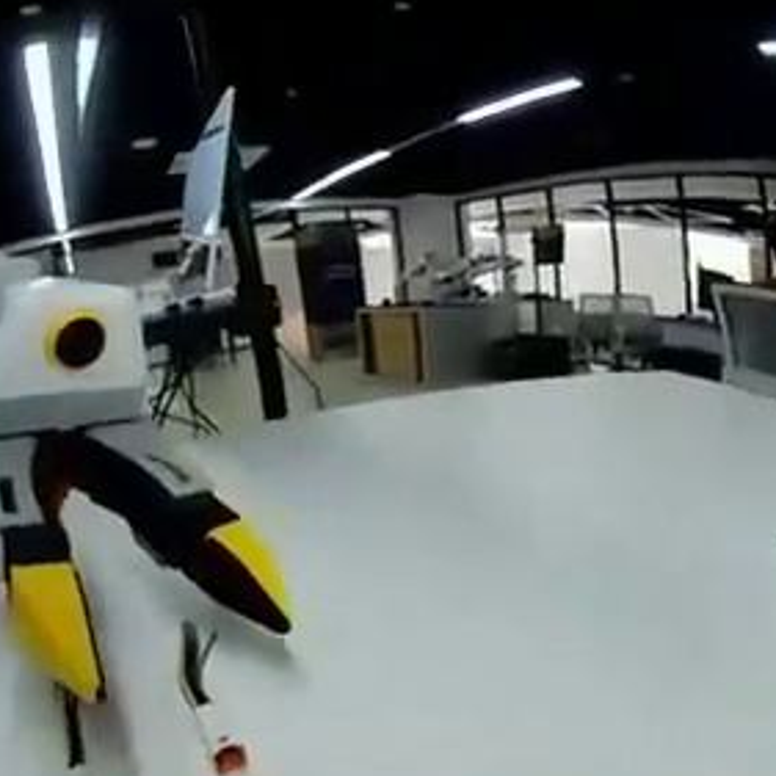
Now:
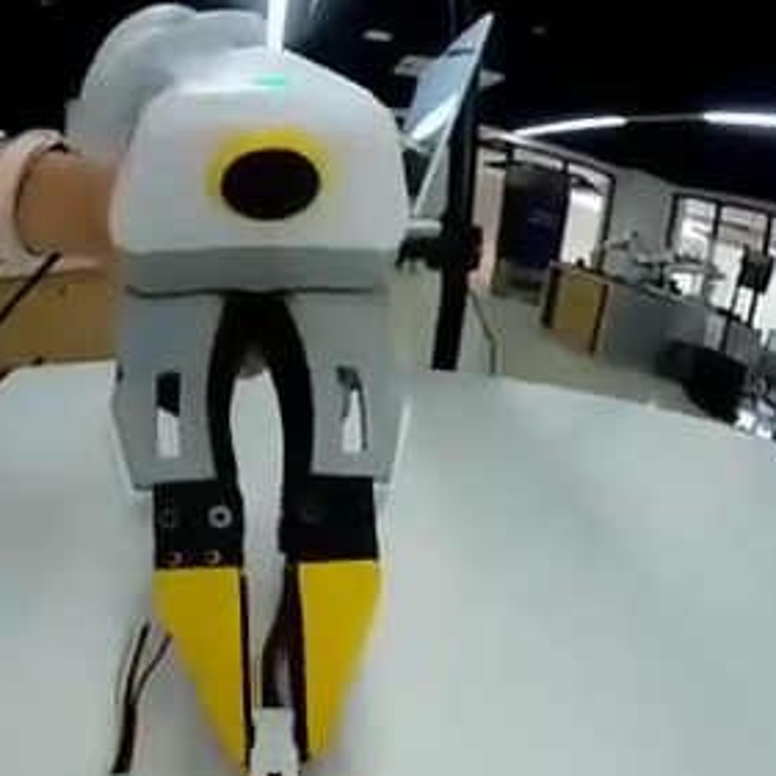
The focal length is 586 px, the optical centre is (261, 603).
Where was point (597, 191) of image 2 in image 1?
[384, 228]
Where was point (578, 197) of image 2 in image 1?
[367, 240]
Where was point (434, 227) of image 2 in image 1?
[230, 295]
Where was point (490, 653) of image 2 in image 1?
[375, 591]
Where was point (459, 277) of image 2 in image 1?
[267, 335]
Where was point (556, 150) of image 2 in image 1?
[334, 202]
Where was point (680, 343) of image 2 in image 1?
[500, 341]
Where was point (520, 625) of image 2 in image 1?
[396, 566]
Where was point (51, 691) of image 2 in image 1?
[1, 736]
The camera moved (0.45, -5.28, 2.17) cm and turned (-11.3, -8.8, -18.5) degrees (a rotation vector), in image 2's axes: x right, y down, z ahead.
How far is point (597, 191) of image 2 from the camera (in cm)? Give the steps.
Same point in image 1: (384, 228)
Lens distortion: too large to triangulate
Estimated depth: about 394.8 cm
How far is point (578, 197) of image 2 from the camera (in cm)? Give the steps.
Same point in image 1: (367, 240)
Lens distortion: too large to triangulate
Estimated depth: about 404.0 cm
